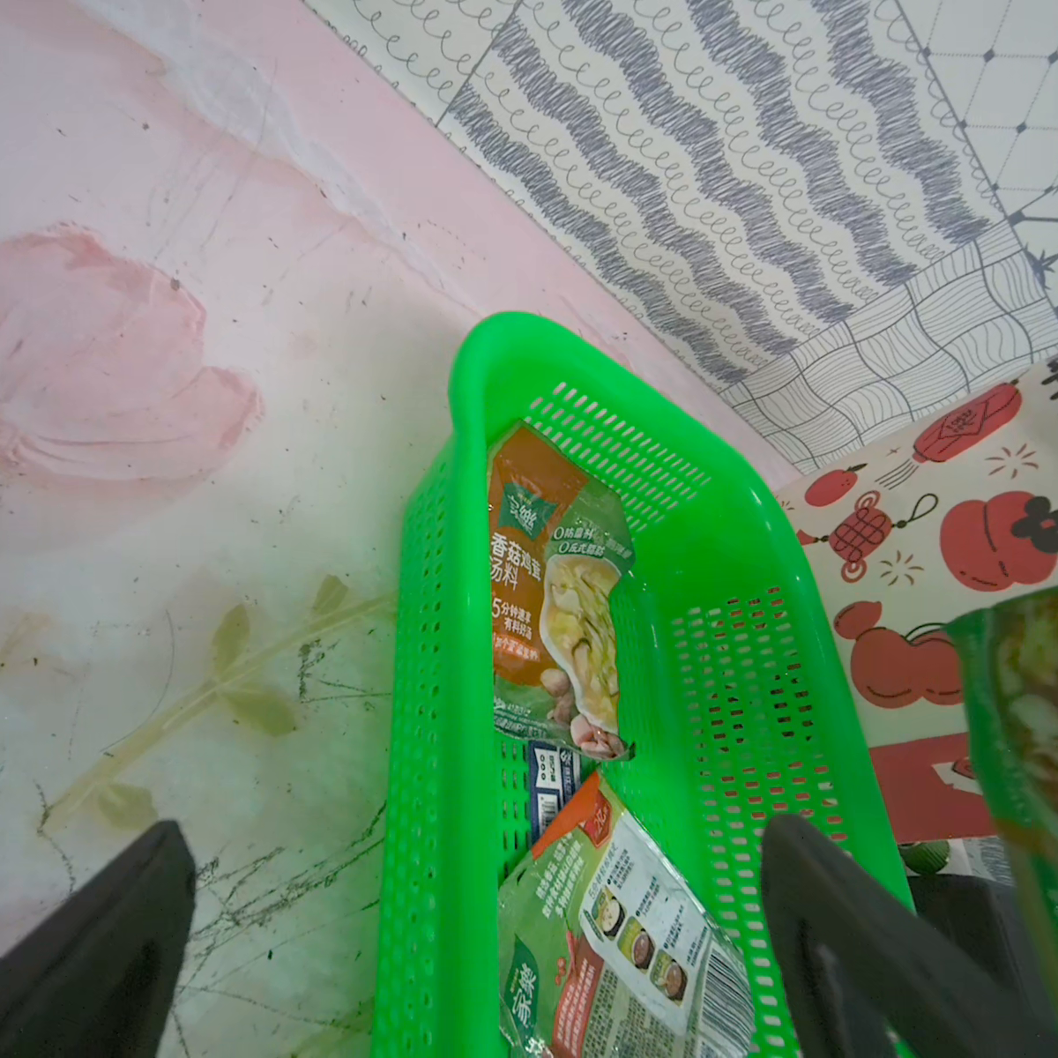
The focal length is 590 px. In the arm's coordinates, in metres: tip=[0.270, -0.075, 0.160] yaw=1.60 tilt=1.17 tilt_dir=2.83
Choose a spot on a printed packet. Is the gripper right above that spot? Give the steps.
Printed packet: pixel (614, 923)
Spot straight below the gripper: (203, 894)
Offset right in the image ~ 0.186 m
Offset up in the image ~ -0.005 m
Image right, in the arm's axes = (cos(yaw), sin(yaw)) = (cos(1.60), sin(1.60)) = (-0.029, 1.000)
Image up, in the arm's axes = (-sin(yaw), cos(yaw)) = (-1.000, -0.029)
Move = offset right * image right + offset up * image up = 0.186 * (-0.029, 1.000) + (-0.005) * (-1.000, -0.029) = (0.000, 0.186) m
New position = tip + move = (0.270, -0.075) + (0.000, 0.186) = (0.270, 0.111) m
Distance to move = sqrt(0.000**2 + 0.186**2) = 0.186 m
Lined up (within 0.02 m)? 0.186 >= 0.02, so no
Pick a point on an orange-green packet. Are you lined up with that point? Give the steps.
Orange-green packet: pixel (547, 597)
Spot straight below the gripper: (203, 894)
Offset right in the image ~ 0.135 m
Offset up in the image ~ 0.128 m
Image right, in the arm's axes = (cos(yaw), sin(yaw)) = (cos(1.60), sin(1.60)) = (-0.029, 1.000)
Image up, in the arm's axes = (-sin(yaw), cos(yaw)) = (-1.000, -0.029)
Move = offset right * image right + offset up * image up = 0.135 * (-0.029, 1.000) + 0.128 * (-1.000, -0.029) = (-0.132, 0.131) m
New position = tip + move = (0.270, -0.075) + (-0.132, 0.131) = (0.138, 0.056) m
Distance to move = sqrt((-0.132)**2 + 0.131**2) = 0.186 m
Lined up (within 0.02 m)? 0.186 >= 0.02, so no
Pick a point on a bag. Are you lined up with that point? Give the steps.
Bag: pixel (971, 513)
Spot straight below the gripper: (203, 894)
Offset right in the image ~ 0.307 m
Offset up in the image ~ 0.167 m
Image right, in the arm's axes = (cos(yaw), sin(yaw)) = (cos(1.60), sin(1.60)) = (-0.029, 1.000)
Image up, in the arm's axes = (-sin(yaw), cos(yaw)) = (-1.000, -0.029)
Move = offset right * image right + offset up * image up = 0.307 * (-0.029, 1.000) + 0.167 * (-1.000, -0.029) = (-0.176, 0.302) m
New position = tip + move = (0.270, -0.075) + (-0.176, 0.302) = (0.094, 0.227) m
Distance to move = sqrt((-0.176)**2 + 0.302**2) = 0.350 m
Lined up (within 0.02 m)? 0.350 >= 0.02, so no
